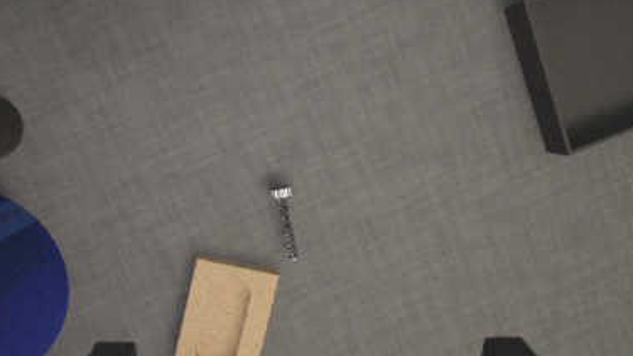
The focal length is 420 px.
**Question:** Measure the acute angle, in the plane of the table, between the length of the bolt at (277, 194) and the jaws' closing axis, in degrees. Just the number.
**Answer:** 79

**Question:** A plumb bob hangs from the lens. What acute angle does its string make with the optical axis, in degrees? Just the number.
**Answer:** 13

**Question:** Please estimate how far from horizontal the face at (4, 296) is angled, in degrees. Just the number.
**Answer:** 89

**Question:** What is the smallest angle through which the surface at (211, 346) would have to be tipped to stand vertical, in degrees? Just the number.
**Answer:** 90

